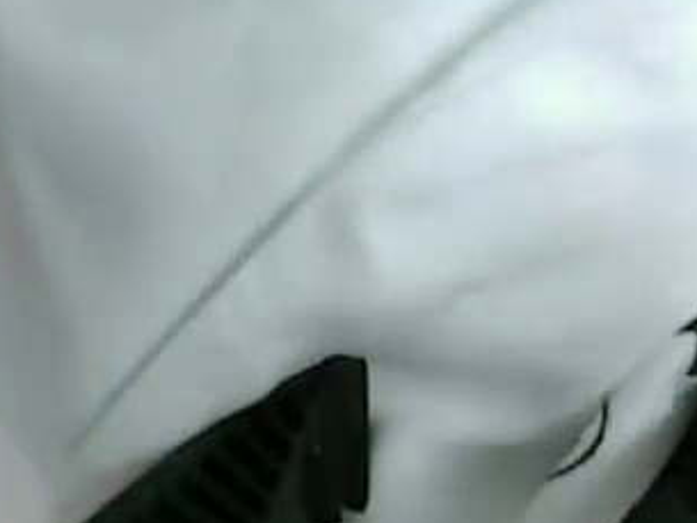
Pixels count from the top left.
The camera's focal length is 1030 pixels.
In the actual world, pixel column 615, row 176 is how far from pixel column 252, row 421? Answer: About 0.055 metres.
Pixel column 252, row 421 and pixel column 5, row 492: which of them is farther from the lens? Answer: The farther one is pixel column 5, row 492.
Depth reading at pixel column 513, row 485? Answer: The camera is 0.146 metres from pixel column 513, row 485.
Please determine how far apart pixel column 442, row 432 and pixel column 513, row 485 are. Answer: Around 0.013 metres, point to point.
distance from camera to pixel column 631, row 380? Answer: The camera is 0.139 metres from pixel column 631, row 380.
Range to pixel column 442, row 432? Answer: That's 0.143 metres.
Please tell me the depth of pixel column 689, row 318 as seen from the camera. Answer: Roughly 0.135 metres from the viewpoint.
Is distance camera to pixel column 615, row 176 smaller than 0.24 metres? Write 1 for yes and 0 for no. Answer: 1
